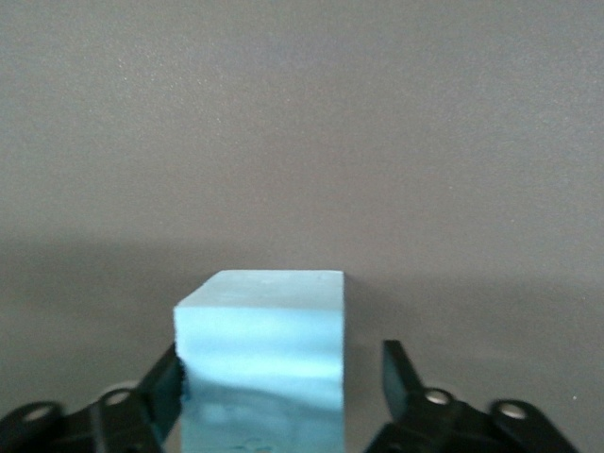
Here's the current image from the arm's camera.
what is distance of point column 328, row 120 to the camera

6.9 inches

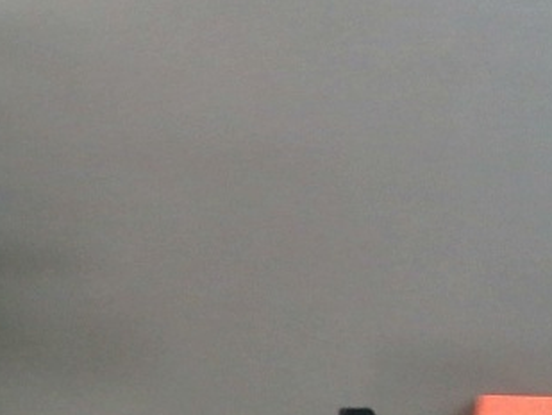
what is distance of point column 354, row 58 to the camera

20.6 inches

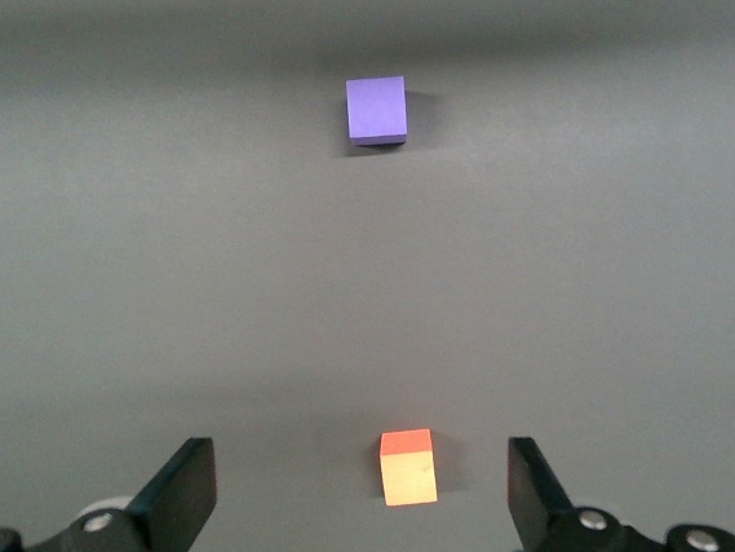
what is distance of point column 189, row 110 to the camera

23.5 inches

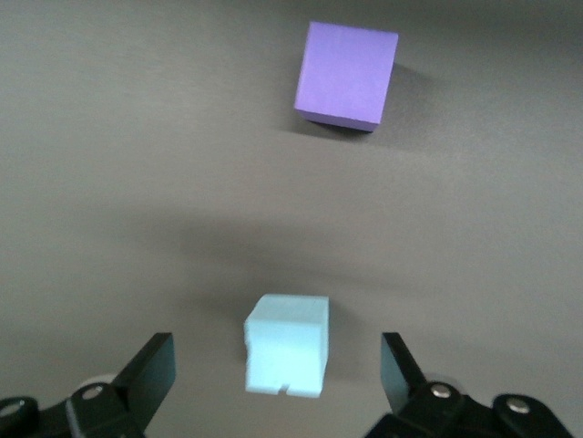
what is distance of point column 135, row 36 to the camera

12.6 inches

